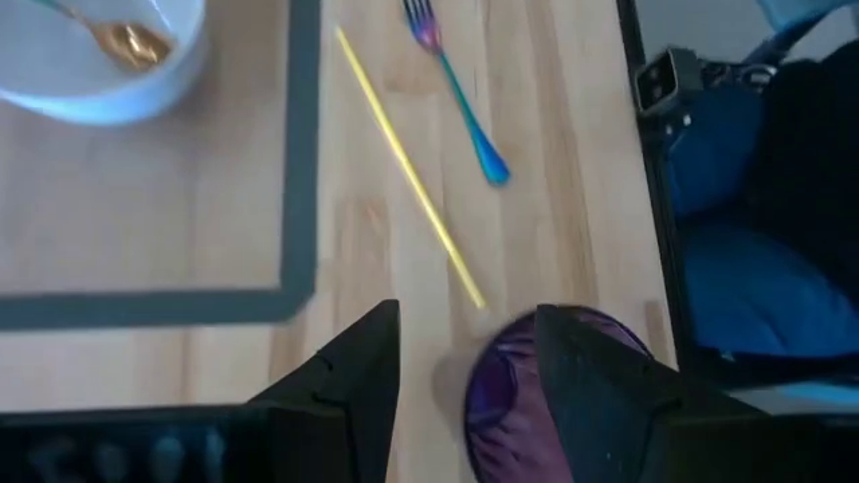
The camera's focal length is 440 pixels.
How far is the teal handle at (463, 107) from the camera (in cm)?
39.0
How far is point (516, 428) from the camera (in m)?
0.319
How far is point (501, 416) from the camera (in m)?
0.319
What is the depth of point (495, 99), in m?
0.378
